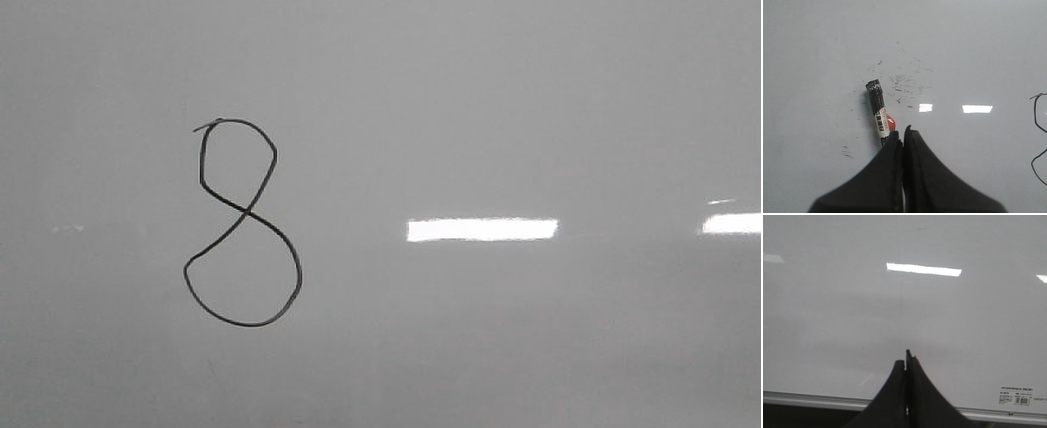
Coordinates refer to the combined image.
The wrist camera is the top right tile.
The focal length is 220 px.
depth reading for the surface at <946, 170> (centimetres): 8.1
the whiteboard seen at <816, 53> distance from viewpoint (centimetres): 33.1
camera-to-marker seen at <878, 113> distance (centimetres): 29.6
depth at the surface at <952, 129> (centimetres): 31.9
